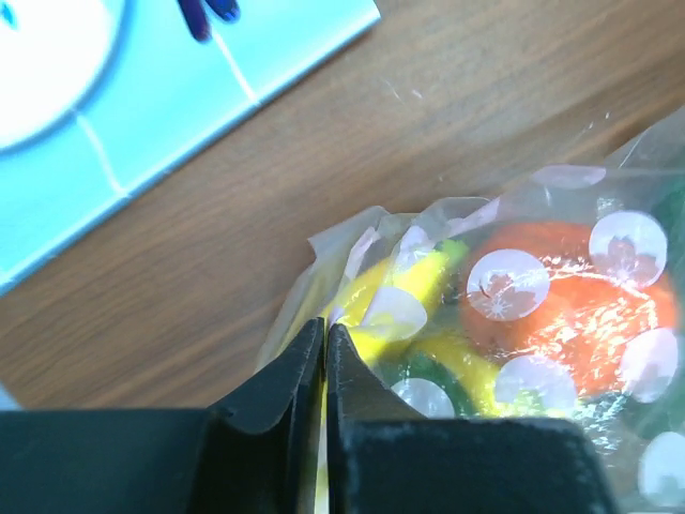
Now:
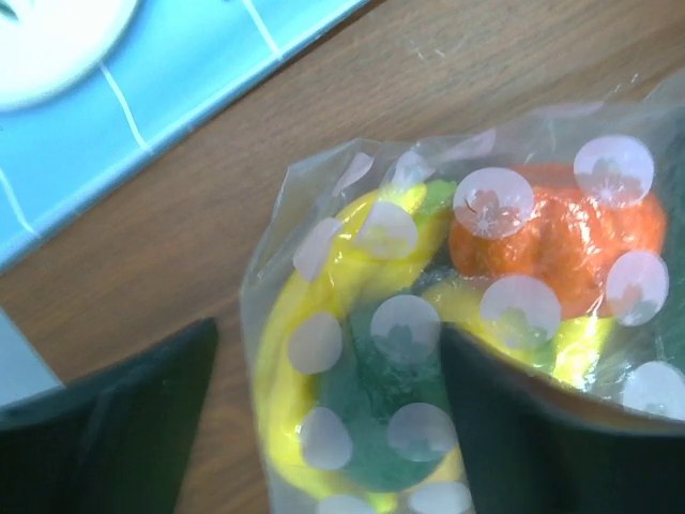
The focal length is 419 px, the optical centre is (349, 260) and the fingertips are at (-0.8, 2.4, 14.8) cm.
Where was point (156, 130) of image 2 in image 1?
[133, 175]
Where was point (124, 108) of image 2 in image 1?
[99, 153]
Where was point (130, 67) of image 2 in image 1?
[105, 113]
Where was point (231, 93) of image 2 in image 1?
[209, 138]
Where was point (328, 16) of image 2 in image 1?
[303, 62]
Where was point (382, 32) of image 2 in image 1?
[359, 74]
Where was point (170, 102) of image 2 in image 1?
[147, 147]
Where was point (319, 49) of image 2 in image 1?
[296, 91]
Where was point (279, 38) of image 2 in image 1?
[255, 83]
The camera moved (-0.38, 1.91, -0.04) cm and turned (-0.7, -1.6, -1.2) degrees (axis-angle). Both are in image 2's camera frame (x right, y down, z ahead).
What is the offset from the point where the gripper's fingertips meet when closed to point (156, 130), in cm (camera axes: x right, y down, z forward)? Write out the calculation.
In image 1: (133, 175)
Lens distortion: small
Without the rotation = (133, 175) rotated by (0.7, 1.6, 1.2) degrees = (149, 167)
Parallax in y = 167 - 130 = 37 px
Pixels from centre = 167 - 260 = -93 px
Depth = (focal length * move down - pixels from centre * move ahead) / parallax = (419 * 1.91 - (-93) * (-0.04)) / 37 = (800.29 - 3.72) / 37 = 796.57 / 37 = 21.5 cm
Right of the camera ~ -10.0 cm
Down from the camera ~ -6.8 cm
From the fingertips = (right, down, depth) - fingertips = (-10.0, -6.8, 21.5) - (-0.8, 2.4, 14.8) = (-9.2, -9.2, 6.7) cm
Is that point where the fingertips would close? no
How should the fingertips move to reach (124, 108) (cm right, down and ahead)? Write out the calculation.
In image 1: (99, 153)
Lens distortion: small
Without the rotation = (99, 153) rotated by (0.7, 1.6, 1.2) degrees = (116, 144)
Parallax in y = 144 - 108 = 36 px
Pixels from centre = 144 - 260 = -116 px
Depth = (focal length * move down - pixels from centre * move ahead) / parallax = (419 * 1.91 - (-116) * (-0.04)) / 36 = (800.29 - 4.64) / 36 = 795.65 / 36 = 22.1 cm
Right of the camera ~ -12.0 cm
Down from the camera ~ -8.1 cm
From the fingertips = (right, down, depth) - fingertips = (-12.0, -8.1, 22.1) - (-0.8, 2.4, 14.8) = (-11.2, -10.5, 7.3) cm
Is that point where the fingertips would close? no
